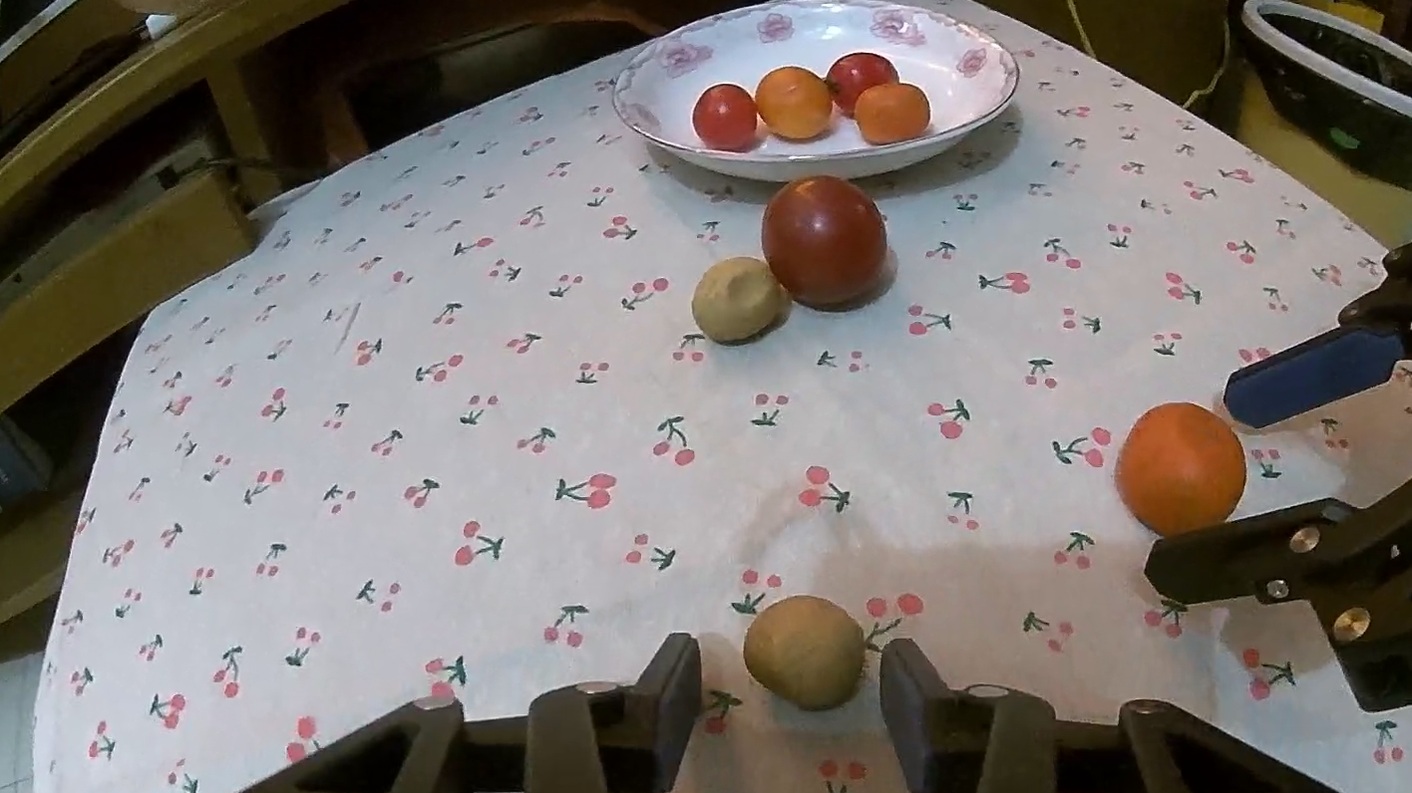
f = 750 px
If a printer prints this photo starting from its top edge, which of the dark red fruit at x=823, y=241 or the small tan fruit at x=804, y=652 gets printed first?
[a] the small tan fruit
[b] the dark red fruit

[b] the dark red fruit

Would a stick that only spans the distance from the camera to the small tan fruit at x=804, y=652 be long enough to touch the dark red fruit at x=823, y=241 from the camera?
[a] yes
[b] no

[b] no

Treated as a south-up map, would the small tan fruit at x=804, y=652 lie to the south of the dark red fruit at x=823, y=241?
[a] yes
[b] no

[b] no

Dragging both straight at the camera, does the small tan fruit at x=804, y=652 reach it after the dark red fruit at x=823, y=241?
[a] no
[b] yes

[a] no

